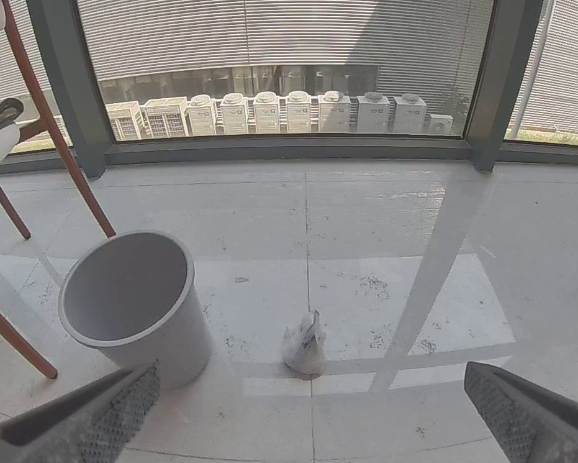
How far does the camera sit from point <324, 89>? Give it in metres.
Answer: 0.995 metres
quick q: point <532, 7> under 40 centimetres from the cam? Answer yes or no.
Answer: no
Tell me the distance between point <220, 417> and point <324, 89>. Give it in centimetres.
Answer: 95.5 centimetres
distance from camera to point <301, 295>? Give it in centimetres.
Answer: 71.4 centimetres
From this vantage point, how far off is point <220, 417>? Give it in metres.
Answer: 0.537 metres
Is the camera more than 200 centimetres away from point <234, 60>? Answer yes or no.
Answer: no
